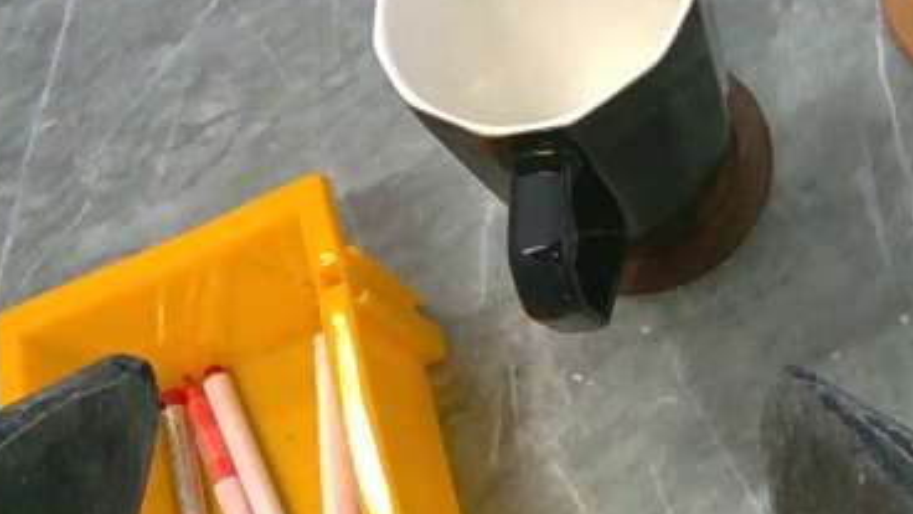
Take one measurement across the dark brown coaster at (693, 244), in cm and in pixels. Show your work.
Actual size ≈ 6.9 cm
Edge pixels: (657, 291), (763, 114)
Apparent size = √((763 − 657)² + (291 − 114)²) = 206 px
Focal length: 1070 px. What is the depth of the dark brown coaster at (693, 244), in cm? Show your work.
Depth = focal length × actual size ÷ apparent size = 1070 × 6.9 ÷ 206 = 35.8 cm
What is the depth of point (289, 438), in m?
0.371
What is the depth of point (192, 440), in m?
0.380
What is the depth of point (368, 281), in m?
0.316
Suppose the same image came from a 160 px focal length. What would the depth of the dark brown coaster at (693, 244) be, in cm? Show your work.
Depth = focal length × actual size ÷ apparent size = 160 × 6.9 ÷ 206 = 5.4 cm
